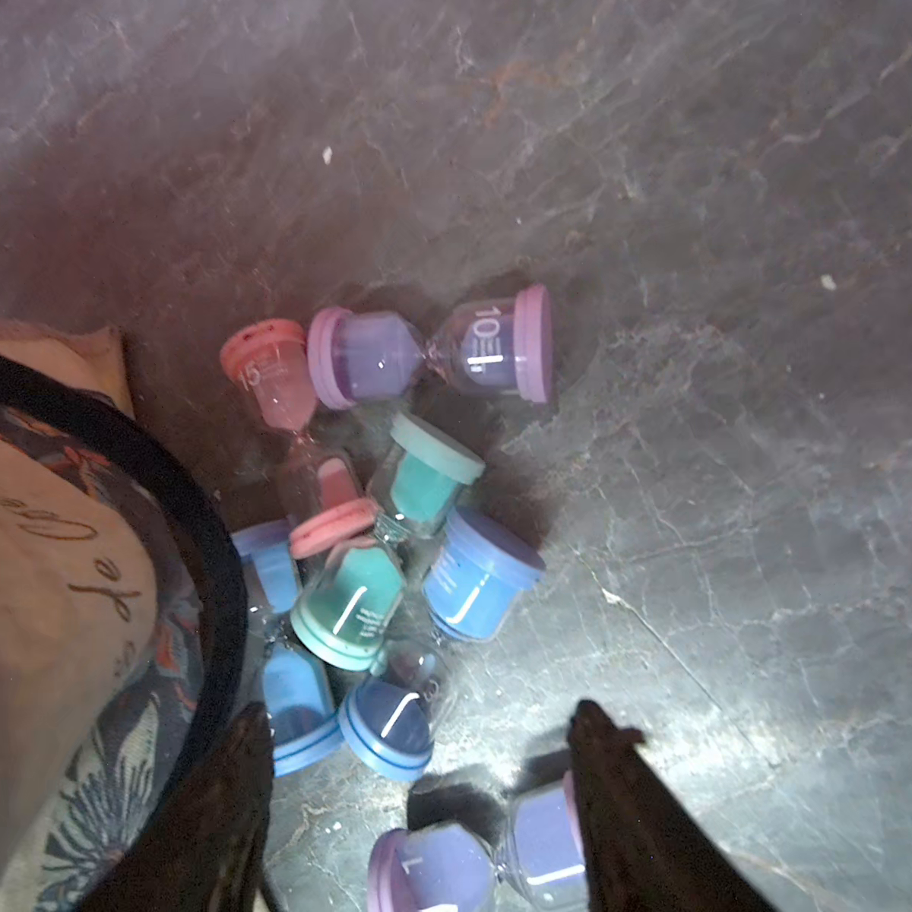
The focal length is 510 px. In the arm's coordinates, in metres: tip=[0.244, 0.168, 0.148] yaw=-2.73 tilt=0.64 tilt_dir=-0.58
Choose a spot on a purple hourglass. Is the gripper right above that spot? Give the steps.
Purple hourglass: at (480, 863)
Where the gripper would land: (538, 593)
Error right in the image ≈ -0.019 m
Error up in the image ≈ -0.100 m
Image right, in the arm's axes = (cos(yaw), sin(yaw)) = (cos(-2.73), sin(-2.73)) = (-0.916, -0.400)
Image up, in the arm's axes = (-sin(yaw), cos(yaw)) = (0.400, -0.916)
Move = error right × image right + error up × image up = -0.019 × (-0.916, -0.400) + (-0.100) × (0.400, -0.916) = (-0.023, 0.099) m
Goal = tip + move = (0.244, 0.168) + (-0.023, 0.099) = (0.221, 0.267) m
Length of the move = √((-0.023)² + 0.099²) = 0.102 m
Lined up (within 0.02 m)? 0.102 ≥ 0.02, so no
